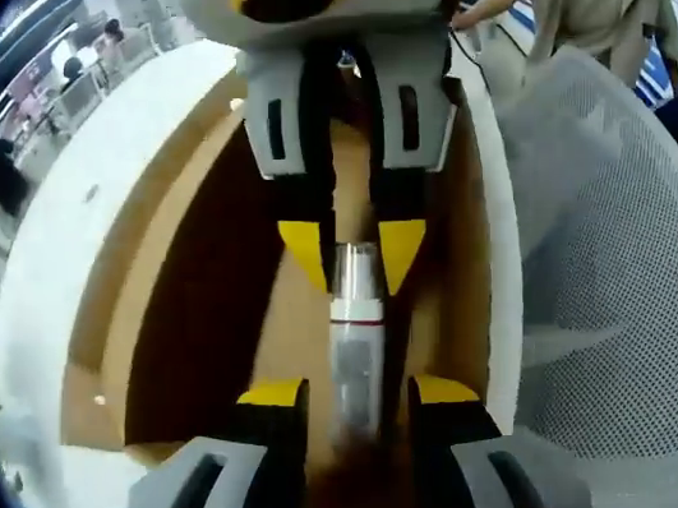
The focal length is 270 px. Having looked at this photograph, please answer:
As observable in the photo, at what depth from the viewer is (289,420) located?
0.238 feet

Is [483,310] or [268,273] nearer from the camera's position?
[483,310]

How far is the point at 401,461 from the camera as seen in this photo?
135 mm

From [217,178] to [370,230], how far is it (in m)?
0.12

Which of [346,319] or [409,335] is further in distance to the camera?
[409,335]

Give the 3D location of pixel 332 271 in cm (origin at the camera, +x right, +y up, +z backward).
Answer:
(-0.3, -0.9, -14.1)

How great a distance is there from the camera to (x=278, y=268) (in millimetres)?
207

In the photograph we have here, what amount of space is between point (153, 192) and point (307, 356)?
0.23 meters

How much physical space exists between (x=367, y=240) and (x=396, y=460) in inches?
6.45

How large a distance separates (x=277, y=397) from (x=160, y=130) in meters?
0.45

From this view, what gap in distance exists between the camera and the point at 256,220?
19.8 centimetres

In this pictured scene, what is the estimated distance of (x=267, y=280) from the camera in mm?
203

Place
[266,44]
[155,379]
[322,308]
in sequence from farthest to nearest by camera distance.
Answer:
[322,308]
[155,379]
[266,44]

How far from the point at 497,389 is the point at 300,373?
0.461ft

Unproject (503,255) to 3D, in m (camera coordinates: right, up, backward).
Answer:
(0.136, -0.001, -0.194)

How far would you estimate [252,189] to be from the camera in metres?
0.19

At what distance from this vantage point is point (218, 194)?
0.15 metres

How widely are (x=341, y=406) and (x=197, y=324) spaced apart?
0.10m

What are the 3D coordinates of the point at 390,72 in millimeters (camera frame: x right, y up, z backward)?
(17, 67, -82)

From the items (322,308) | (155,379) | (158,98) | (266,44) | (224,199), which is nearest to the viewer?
(266,44)

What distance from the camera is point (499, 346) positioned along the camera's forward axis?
6.43 inches

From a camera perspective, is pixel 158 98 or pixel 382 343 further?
pixel 158 98

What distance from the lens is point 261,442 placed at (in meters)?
0.06
